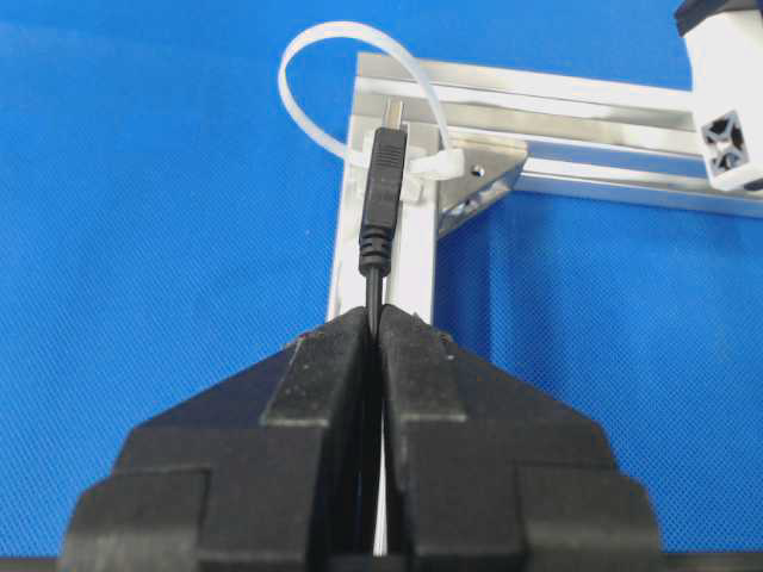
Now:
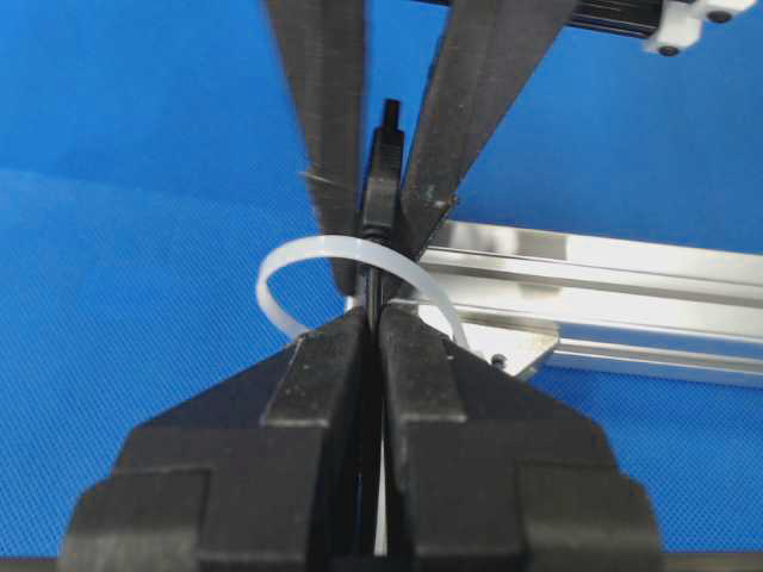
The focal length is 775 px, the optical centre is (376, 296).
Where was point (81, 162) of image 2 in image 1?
[120, 24]
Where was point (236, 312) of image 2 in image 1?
[257, 145]
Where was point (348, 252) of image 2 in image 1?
[357, 33]
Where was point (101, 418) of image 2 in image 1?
[146, 222]
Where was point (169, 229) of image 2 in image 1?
[198, 79]
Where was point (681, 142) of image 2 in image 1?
[643, 19]
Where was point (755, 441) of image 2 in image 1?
[692, 252]
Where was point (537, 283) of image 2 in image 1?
[510, 110]
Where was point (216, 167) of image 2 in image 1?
[237, 31]
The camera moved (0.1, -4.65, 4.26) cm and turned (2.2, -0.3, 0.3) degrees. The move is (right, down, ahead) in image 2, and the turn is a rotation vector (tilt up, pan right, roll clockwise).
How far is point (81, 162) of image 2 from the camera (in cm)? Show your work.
Same point in image 1: (120, 24)
Lens distortion: small
Corrected for the turn = (120, 24) rotated by (-2.2, 0.3, -0.3) degrees = (126, 59)
Parallax in y = 59 - 162 = -103 px
Pixels from centre = 59 - 296 = -237 px
Depth = (focal length * move down - pixels from centre * move ahead) / parallax = (775 * (-4.65) - (-237) * 4.26) / (-103) = (-3603.75 - (-1009.62)) / (-103) = -2594.13 / (-103) = 25.2 cm
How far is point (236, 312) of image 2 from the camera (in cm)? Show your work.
Same point in image 1: (257, 145)
Lens distortion: small
Corrected for the turn = (257, 145) rotated by (-2.2, 0.3, -0.3) degrees = (261, 176)
Parallax in y = 176 - 312 = -136 px
Pixels from centre = 176 - 296 = -120 px
Depth = (focal length * move down - pixels from centre * move ahead) / parallax = (775 * (-4.65) - (-120) * 4.26) / (-136) = (-3603.75 - (-511.2)) / (-136) = -3092.55 / (-136) = 22.7 cm
